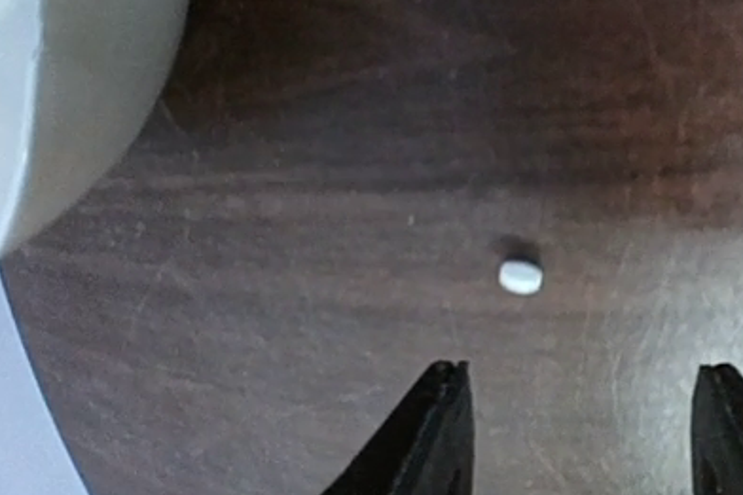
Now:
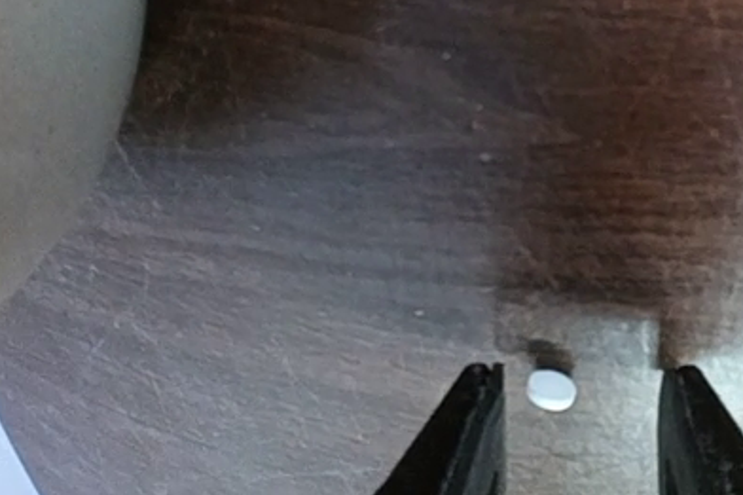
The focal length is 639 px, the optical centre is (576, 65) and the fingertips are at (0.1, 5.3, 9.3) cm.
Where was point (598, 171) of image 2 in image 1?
[540, 76]
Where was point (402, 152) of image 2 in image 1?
[390, 79]
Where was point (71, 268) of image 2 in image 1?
[120, 230]
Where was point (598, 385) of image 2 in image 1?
[562, 274]
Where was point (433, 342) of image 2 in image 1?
[422, 247]
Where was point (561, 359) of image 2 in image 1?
[528, 250]
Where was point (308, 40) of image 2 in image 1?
[316, 0]
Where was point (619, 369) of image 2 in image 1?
[579, 254]
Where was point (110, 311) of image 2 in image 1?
[155, 265]
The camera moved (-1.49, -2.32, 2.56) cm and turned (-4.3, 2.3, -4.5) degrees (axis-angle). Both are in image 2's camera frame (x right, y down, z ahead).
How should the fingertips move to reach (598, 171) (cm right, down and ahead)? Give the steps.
In image 1: (540, 76)
Lens distortion: small
With the camera's turn undone = (540, 76) rotated by (4.3, -2.3, 4.5) degrees = (515, 24)
Disparity in y = 24 − 171 = -147 px
Pixels from centre = 24 − 65 = -41 px
Depth = (focal length × move down − pixels from centre × move ahead) / disparity = (639 × (-2.32) − (-41) × 2.56) / (-147) = (-1482.48 − (-104.96)) / (-147) = -1377.52 / (-147) = 9.4 cm
Right of the camera = (x − centre x) × depth / focal length = (598 − 576) × 9.4 / 639 = 0.3 cm
Down from the camera = (y − centre y) × depth / focal length = (171 − 65) × 9.4 / 639 = 1.6 cm
Offset = (right, down, depth) − fingertips = (0.3, 1.6, 9.4) − (0.1, 5.3, 9.3) = (0.2, -3.7, 0.1) cm
Between the fingers? no
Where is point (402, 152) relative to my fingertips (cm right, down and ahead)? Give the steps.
In image 1: (390, 79)
Lens distortion: small
With the camera's turn undone = (390, 79) rotated by (4.3, -2.3, 4.5) degrees = (363, 15)
Disparity in y = 15 − 152 = -137 px
Pixels from centre = 15 − 65 = -50 px
Depth = (focal length × move down − pixels from centre × move ahead) / disparity = (639 × (-2.32) − (-50) × 2.56) / (-137) = (-1482.48 − (-128)) / (-137) = -1354.48 / (-137) = 9.9 cm
Right of the camera = (x − centre x) × depth / focal length = (402 − 576) × 9.9 / 639 = -2.7 cm
Down from the camera = (y − centre y) × depth / focal length = (152 − 65) × 9.9 / 639 = 1.3 cm
Offset = (right, down, depth) − fingertips = (-2.7, 1.3, 9.9) − (0.1, 5.3, 9.3) = (-2.8, -4.0, 0.6) cm
Between the fingers? no
